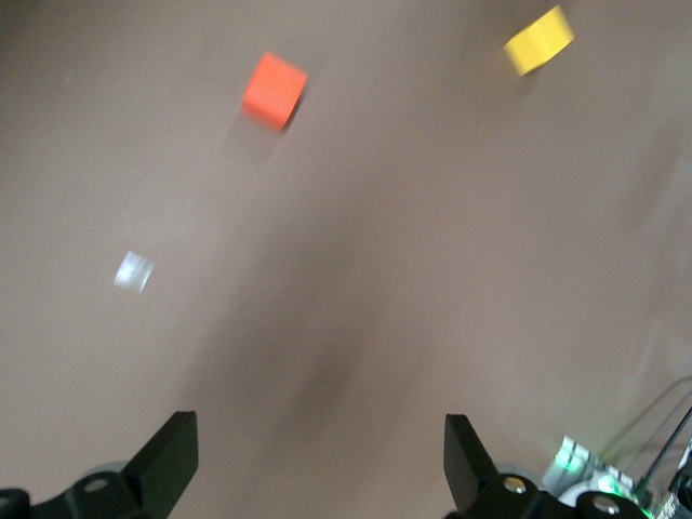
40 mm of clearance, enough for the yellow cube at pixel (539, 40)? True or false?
False
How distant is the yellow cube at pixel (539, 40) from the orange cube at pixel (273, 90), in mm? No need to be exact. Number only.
361
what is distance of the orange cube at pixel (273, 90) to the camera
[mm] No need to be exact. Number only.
437
